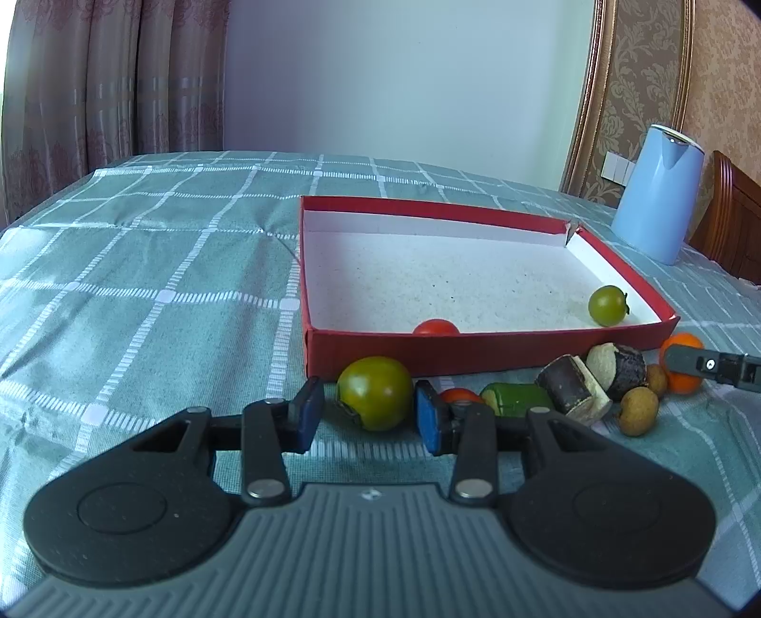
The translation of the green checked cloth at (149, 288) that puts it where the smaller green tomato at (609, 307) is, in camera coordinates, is 35 centimeters right, 1 centimeter down and 3 centimeters forward.
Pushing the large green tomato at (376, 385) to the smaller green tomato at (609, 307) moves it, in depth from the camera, farther
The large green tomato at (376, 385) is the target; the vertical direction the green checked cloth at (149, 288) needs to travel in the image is down.
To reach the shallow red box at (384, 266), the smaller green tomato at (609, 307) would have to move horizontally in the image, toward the left.
